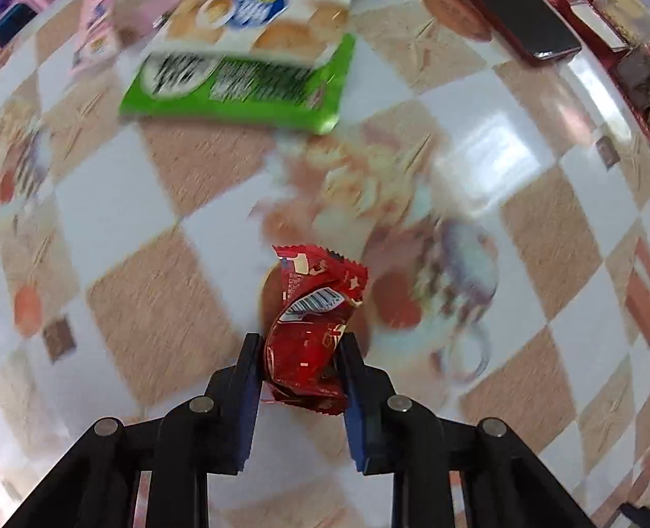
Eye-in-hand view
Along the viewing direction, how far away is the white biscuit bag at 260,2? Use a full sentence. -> The distance from the camera to the white biscuit bag at 260,2 comes out to 11.1 centimeters.
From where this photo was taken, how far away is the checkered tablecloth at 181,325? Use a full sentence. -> Measured from the camera, the checkered tablecloth at 181,325 is 11.6 centimeters away.
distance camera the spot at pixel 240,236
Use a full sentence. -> In this image, the depth of the spot at pixel 240,236 is roughly 12.0 centimeters.
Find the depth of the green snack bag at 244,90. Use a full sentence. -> The camera is separated from the green snack bag at 244,90 by 11.8 centimeters.
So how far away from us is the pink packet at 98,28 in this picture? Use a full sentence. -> The distance from the camera to the pink packet at 98,28 comes out to 10.9 centimeters.
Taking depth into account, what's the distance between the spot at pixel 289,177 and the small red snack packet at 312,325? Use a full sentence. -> In the real scene, the spot at pixel 289,177 and the small red snack packet at 312,325 are separated by 5.9 centimeters, point to point.
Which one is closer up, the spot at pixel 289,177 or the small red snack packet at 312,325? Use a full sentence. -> Comparing the spot at pixel 289,177 and the small red snack packet at 312,325, the smaller distance from the camera belongs to the small red snack packet at 312,325.
